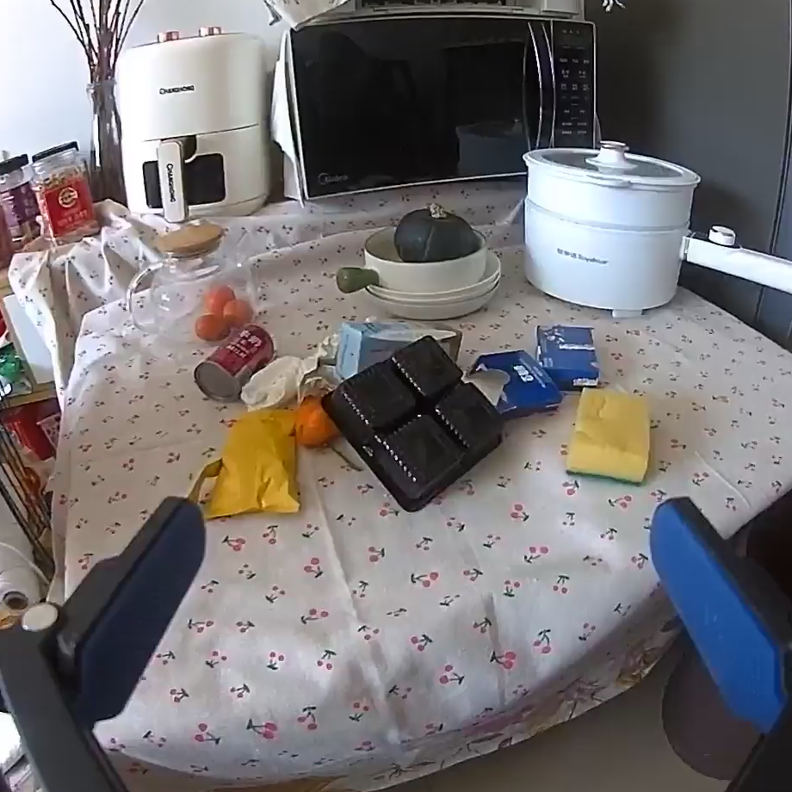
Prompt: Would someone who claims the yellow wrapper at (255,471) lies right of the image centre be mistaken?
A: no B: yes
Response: B

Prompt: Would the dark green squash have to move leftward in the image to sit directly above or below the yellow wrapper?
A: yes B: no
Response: A

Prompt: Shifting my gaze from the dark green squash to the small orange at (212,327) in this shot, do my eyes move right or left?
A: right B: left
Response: B

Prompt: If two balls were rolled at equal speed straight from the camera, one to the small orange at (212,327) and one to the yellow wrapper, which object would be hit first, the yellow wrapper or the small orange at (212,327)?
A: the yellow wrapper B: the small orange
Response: A

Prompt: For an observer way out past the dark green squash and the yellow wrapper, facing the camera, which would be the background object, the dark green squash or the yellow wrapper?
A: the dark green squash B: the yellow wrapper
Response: B

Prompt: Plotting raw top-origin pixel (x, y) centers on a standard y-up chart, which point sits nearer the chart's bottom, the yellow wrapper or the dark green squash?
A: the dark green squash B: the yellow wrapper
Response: A

